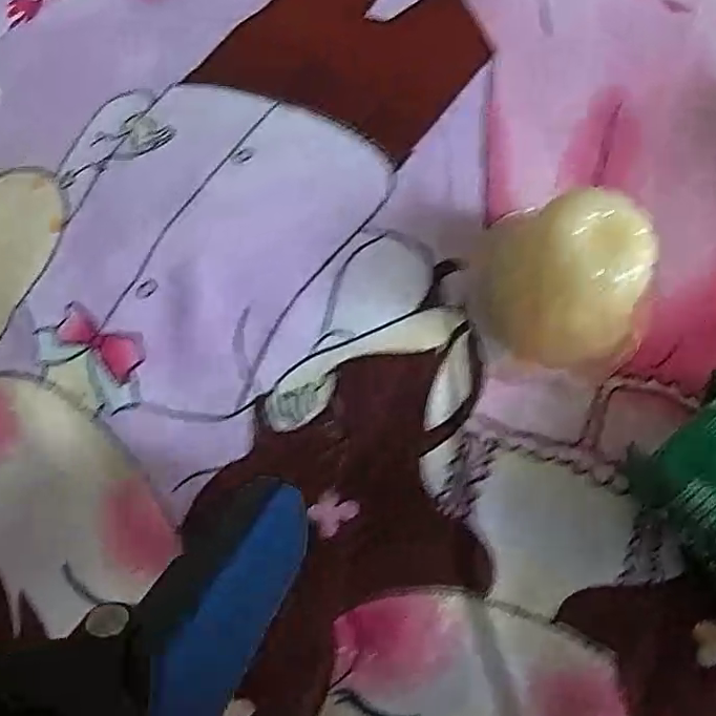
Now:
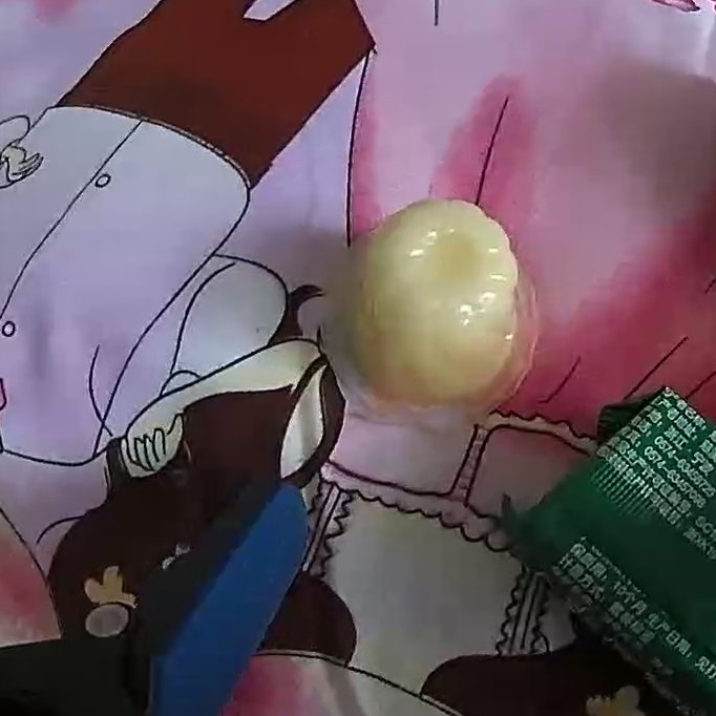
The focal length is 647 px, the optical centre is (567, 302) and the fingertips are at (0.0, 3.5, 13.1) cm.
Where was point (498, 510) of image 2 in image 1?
[622, 457]
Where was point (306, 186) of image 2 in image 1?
[442, 172]
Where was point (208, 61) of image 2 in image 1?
[336, 53]
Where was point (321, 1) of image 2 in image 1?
[435, 6]
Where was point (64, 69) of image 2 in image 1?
[180, 51]
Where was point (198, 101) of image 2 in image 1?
[333, 89]
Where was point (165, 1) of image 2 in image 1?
out of view
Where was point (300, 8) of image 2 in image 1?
[418, 11]
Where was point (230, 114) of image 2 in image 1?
[366, 104]
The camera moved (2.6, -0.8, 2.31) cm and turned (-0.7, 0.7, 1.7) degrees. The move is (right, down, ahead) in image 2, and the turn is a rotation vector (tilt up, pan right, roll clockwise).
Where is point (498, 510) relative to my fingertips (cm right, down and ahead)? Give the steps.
In image 1: (622, 457)
Lens distortion: small
Without the rotation = (622, 457) rotated by (0.7, -0.7, -1.7) degrees = (618, 447)
Shift in x = 618 - 498 = 120 px
Pixels from centre = 618 - 567 = 51 px
Depth = (focal length * move right - pixels from centre * move ahead) / shift = (647 * 2.6 - 51 * 2.31) / 120 = (1682.2 - 117.81) / 120 = 1564.39 / 120 = 13.0 cm
Right of the camera = (x - centre x) * depth / focal length = (498 - 567) * 13.0 / 647 = -1.4 cm
Down from the camera = (y - centre y) * depth / focal length = (510 - 302) * 13.0 / 647 = 4.2 cm
From the fingertips = (right, down, depth) - fingertips = (-1.4, 4.2, 13.0) - (0.0, 3.5, 13.1) = (-1.4, 0.7, -0.1) cm
Between the fingers? yes
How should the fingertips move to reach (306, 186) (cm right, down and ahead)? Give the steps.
In image 1: (442, 172)
Lens distortion: too large to triangulate
Depth by eye: about 14.0 cm
Right of the camera: about -6.1 cm
Down from the camera: about -2.7 cm
From the fingertips = (right, down, depth) - fingertips = (-6.1, -2.7, 14.0) - (0.0, 3.5, 13.1) = (-6.1, -6.2, 0.9) cm
Between the fingers? no
